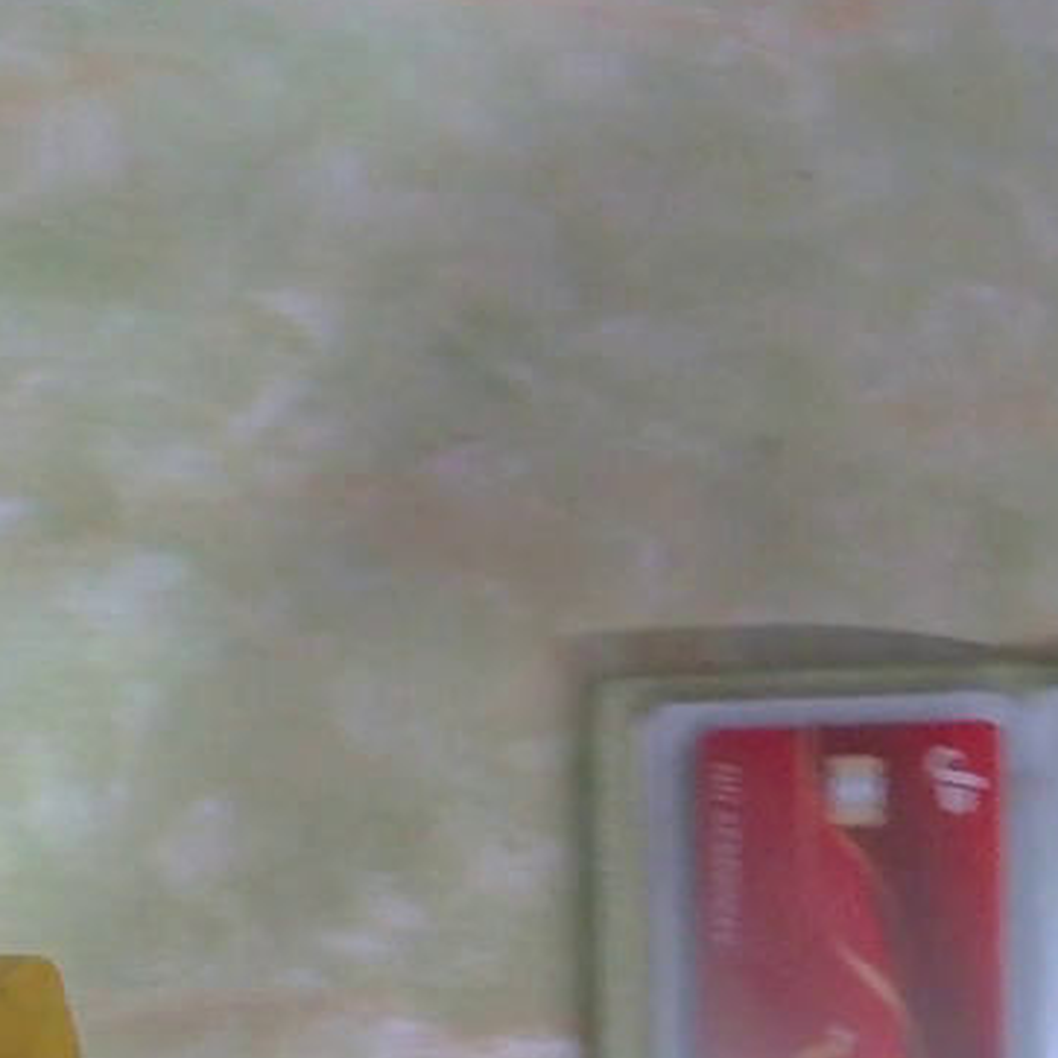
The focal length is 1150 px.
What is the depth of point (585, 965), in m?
0.188
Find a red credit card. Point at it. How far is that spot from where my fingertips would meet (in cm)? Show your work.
Where the fingertips would meet: at (638, 948), depth ~ 9.5 cm
Red credit card: at (849, 840), depth ~ 18.4 cm
Ahead = object depth - fingertip depth = 18.4 - 9.5 = 8.9 cm
Right of the fingertips ~ 3.5 cm
Down from the fingertips ~ 1.0 cm
Total distance = sqrt(ahead**2 + right**2 + down**2) = sqrt(8.9**2 + 3.5**2 + 1.0**2) = 9.6 cm
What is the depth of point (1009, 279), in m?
0.208
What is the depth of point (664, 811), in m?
0.181
